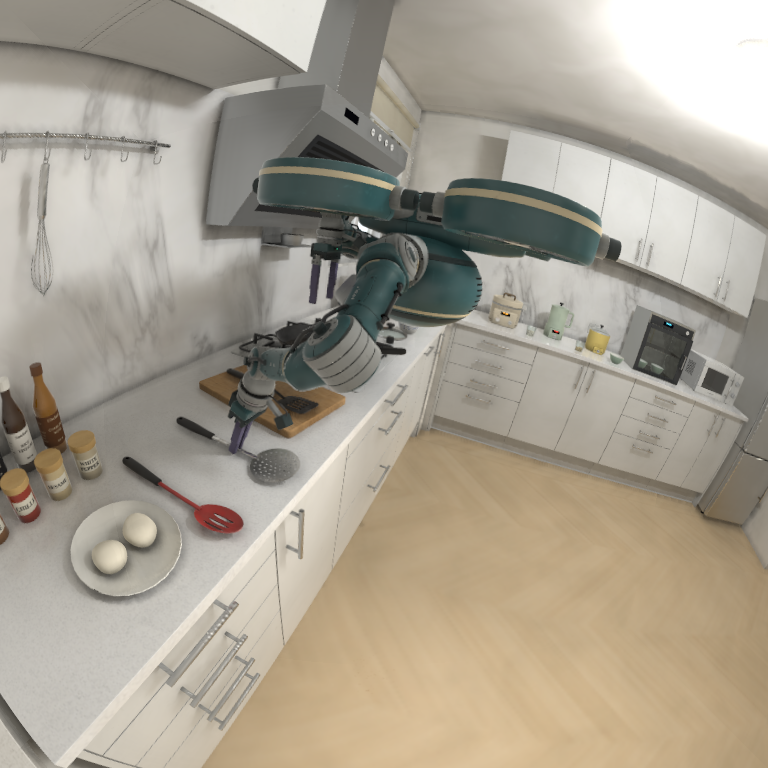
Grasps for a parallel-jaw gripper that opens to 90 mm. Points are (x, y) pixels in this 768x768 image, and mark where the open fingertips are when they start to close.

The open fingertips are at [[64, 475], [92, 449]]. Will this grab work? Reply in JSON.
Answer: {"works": false, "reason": "finger_hits_object"}

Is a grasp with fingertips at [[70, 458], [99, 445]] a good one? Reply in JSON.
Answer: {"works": true}

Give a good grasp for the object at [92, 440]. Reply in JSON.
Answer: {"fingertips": [[68, 457], [101, 445]]}

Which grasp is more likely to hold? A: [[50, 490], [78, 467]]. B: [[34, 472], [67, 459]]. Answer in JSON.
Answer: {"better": "B", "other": "slips"}

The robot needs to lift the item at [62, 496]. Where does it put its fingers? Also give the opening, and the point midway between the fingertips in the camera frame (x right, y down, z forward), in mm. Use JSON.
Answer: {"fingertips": [[35, 478], [68, 463]], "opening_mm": 78, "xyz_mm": [-617, 162, 448]}

